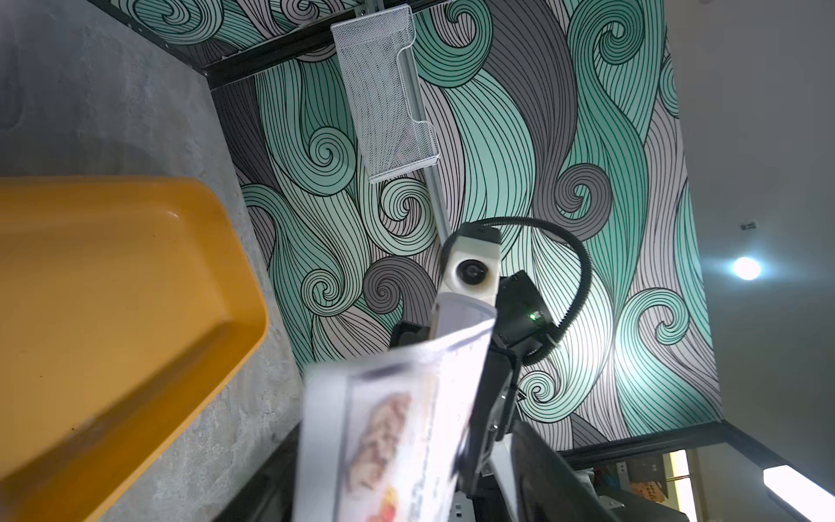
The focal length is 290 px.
[INFO] the yellow tray at (x=113, y=293) depth (from camera) (m): 0.344
[INFO] L/R of the yellow tray at (x=113, y=293) w.r.t. gripper: left
